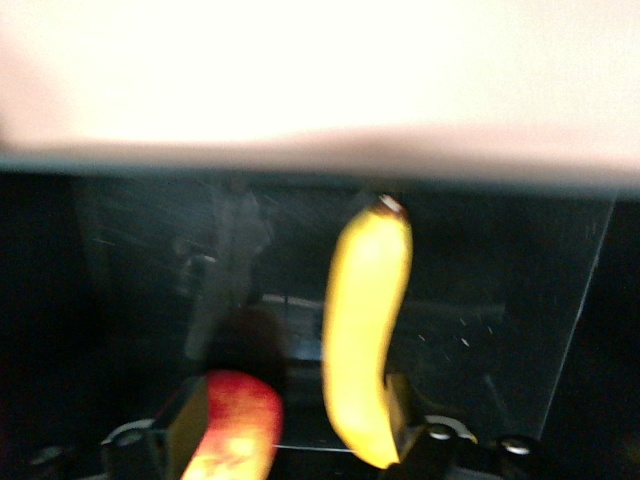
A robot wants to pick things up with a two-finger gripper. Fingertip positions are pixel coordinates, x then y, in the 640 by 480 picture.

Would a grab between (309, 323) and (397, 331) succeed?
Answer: Yes

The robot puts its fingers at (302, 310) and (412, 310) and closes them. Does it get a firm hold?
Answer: Yes

